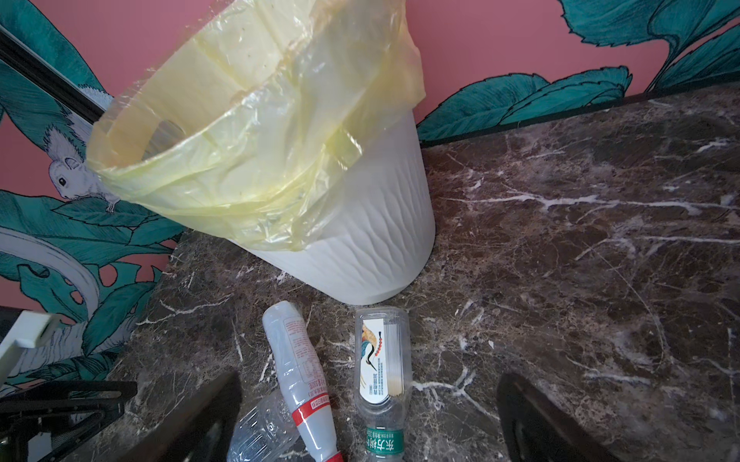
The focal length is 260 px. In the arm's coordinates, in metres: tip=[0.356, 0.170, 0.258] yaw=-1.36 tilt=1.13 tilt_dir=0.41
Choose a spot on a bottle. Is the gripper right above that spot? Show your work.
Bottle: at (301, 380)
Spot straight below the gripper: (457, 422)
Offset right in the picture ≈ -0.170 m
Offset up in the picture ≈ 0.039 m
Picture right, in the arm's axes = (cos(yaw), sin(yaw)) = (cos(-1.36), sin(-1.36)) = (0.209, -0.978)
Picture up, in the arm's axes = (-sin(yaw), cos(yaw)) = (0.978, 0.209)
Move = offset right · picture right + offset up · picture up = -0.170 · (0.209, -0.978) + 0.039 · (0.978, 0.209) = (0.003, 0.174) m
New position = tip + move = (0.356, 0.170) + (0.003, 0.174) = (0.359, 0.344) m
Length of the move = √(0.003² + 0.174²) = 0.174 m
Lined up (within 0.02 m)? 0.174 ≥ 0.02, so no
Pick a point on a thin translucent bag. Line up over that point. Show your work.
Thin translucent bag: at (227, 143)
Spot straight below the gripper: (457, 422)
Offset right in the picture ≈ -0.060 m
Offset up in the picture ≈ 0.103 m
Picture right, in the arm's axes = (cos(yaw), sin(yaw)) = (cos(-1.36), sin(-1.36)) = (0.209, -0.978)
Picture up, in the arm's axes = (-sin(yaw), cos(yaw)) = (0.978, 0.209)
Move = offset right · picture right + offset up · picture up = -0.060 · (0.209, -0.978) + 0.103 · (0.978, 0.209) = (0.088, 0.080) m
New position = tip + move = (0.356, 0.170) + (0.088, 0.080) = (0.444, 0.250) m
Length of the move = √(0.088² + 0.080²) = 0.119 m
Lined up to begin with (within 0.02 m)? 0.119 ≥ 0.02, so no
